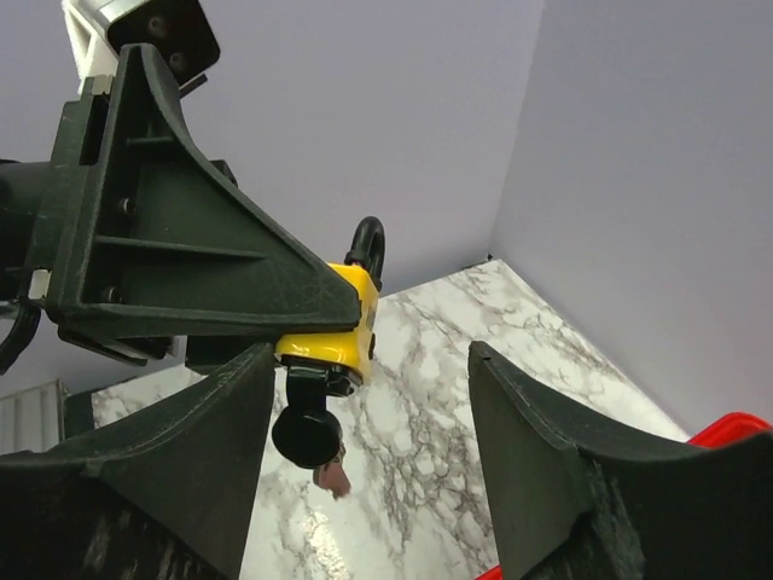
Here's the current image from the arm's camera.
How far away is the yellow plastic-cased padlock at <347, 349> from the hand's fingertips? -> 8 millimeters.
